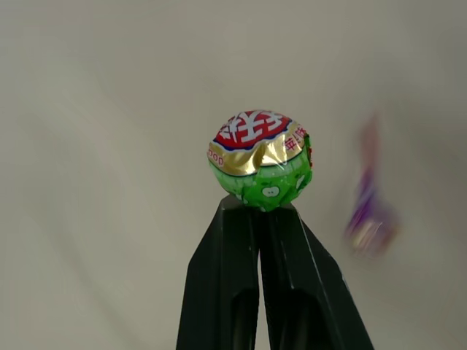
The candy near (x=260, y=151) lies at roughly 0.072 meters from the camera.
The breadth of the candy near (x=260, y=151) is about 0.028 meters.
